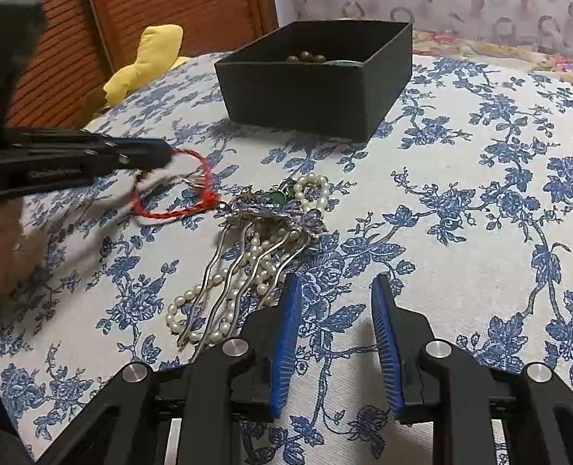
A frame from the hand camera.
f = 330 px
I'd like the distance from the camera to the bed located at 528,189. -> 15.9 centimetres
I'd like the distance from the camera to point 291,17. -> 204.0 centimetres
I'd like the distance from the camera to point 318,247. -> 16.8 centimetres
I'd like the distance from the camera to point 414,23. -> 167.1 centimetres
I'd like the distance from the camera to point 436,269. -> 14.3 centimetres
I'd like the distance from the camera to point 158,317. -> 15.9 centimetres
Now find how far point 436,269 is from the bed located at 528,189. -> 8.6 centimetres
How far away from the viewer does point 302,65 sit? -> 19.8 centimetres
